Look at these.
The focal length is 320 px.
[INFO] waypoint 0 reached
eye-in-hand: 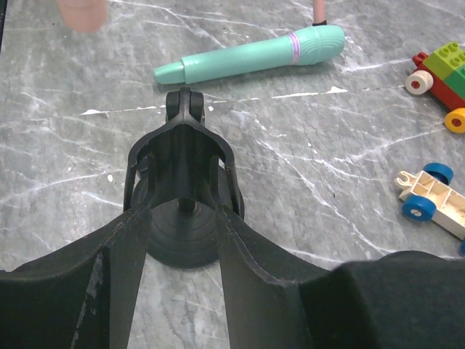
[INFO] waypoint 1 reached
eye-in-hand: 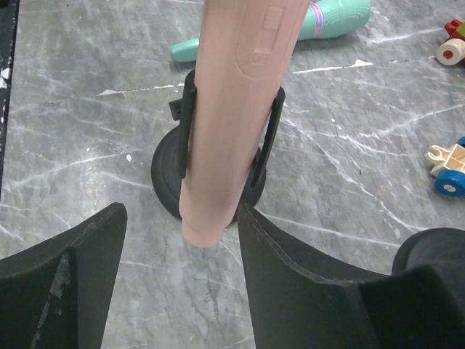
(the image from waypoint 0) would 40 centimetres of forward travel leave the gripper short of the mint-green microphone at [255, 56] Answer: no
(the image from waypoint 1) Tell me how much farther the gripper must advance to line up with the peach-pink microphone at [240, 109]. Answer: 1.1 centimetres
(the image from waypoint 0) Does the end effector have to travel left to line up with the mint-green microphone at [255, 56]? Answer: no
